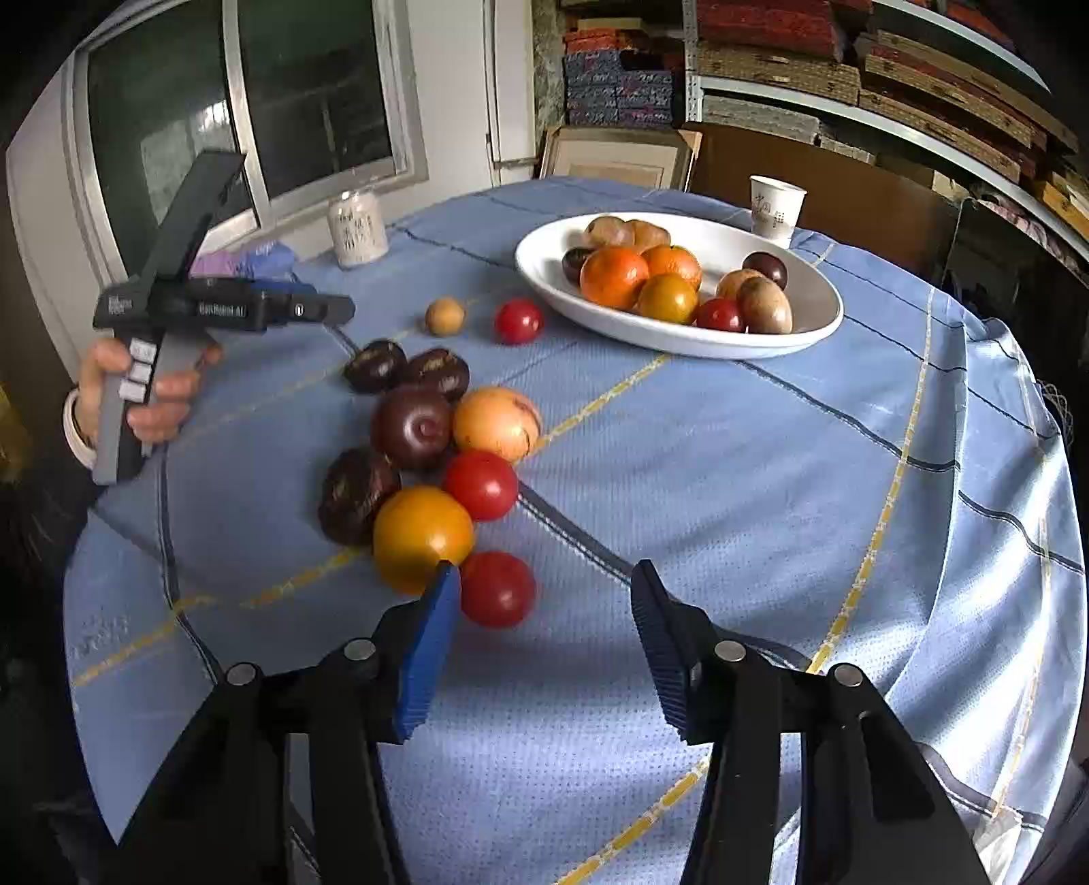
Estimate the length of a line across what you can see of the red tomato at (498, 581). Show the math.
Real span ≈ 2.6 cm
Edge pixels: (498, 551), (498, 628)
Span in the image = 628 - 551 = 77 px
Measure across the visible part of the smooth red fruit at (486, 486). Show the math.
Real span ≈ 3.1 cm
Edge pixels: (456, 455), (509, 510)
Span in the image = sqrt((509 - 456)^2 + (510 - 455)^2) = 76 px
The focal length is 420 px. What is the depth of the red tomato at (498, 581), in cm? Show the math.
Distance from the camera = focal length * real span / span in the image = 420 * 2.6 / 77 = 14.2 cm
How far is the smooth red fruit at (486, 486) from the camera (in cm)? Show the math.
Distance from the camera = focal length * real span / span in the image = 420 * 3.1 / 76 = 17.1 cm
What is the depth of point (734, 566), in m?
0.15
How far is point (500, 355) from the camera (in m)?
0.26
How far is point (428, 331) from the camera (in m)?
0.29
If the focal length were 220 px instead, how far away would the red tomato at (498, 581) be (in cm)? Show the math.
Distance from the camera = focal length * real span / span in the image = 220 * 2.6 / 77 = 7.4 cm
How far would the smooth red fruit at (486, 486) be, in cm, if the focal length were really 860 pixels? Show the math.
Distance from the camera = focal length * real span / span in the image = 860 * 3.1 / 76 = 35.1 cm
